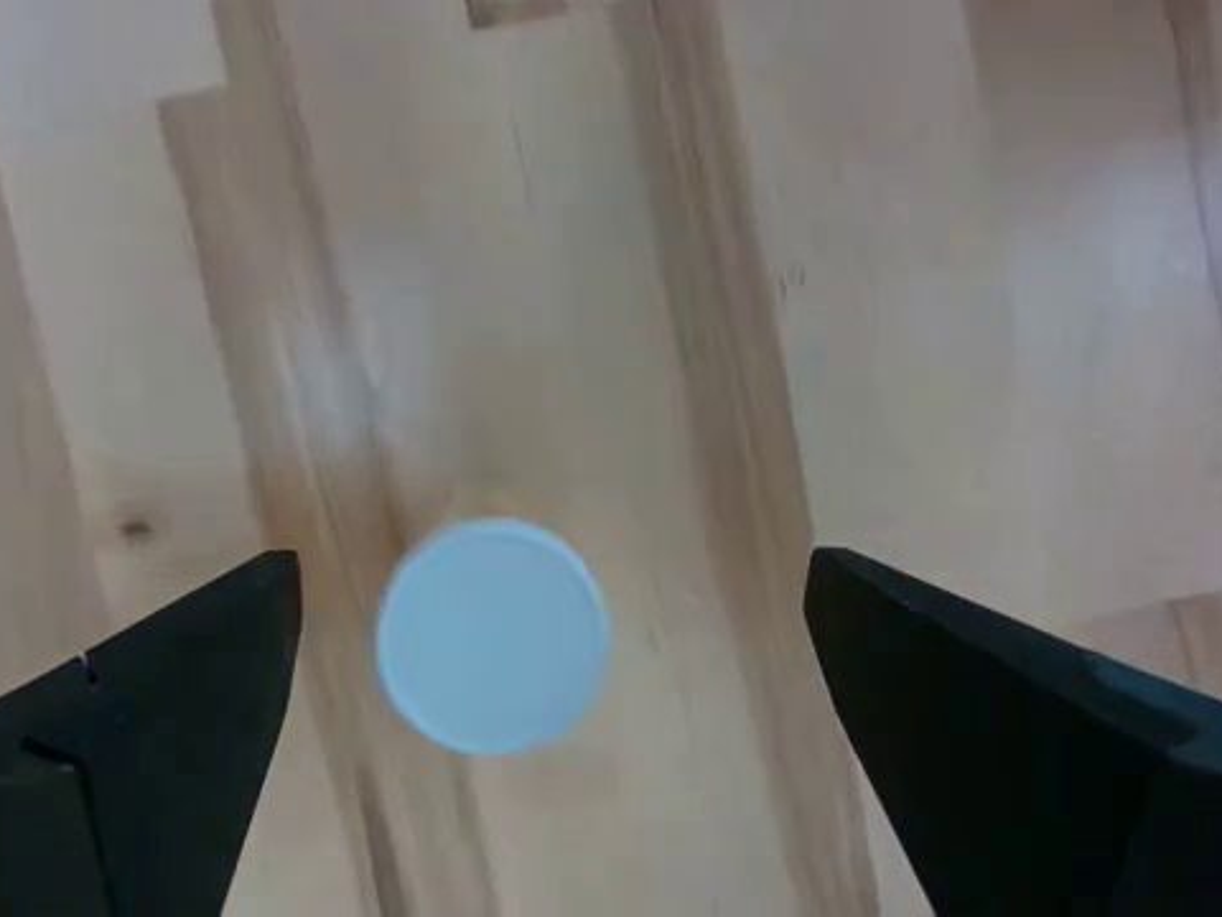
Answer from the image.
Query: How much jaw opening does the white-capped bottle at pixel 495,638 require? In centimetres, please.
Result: It's about 2.6 cm across.
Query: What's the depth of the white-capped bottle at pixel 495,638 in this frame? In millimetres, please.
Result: Its depth is about 91 mm.
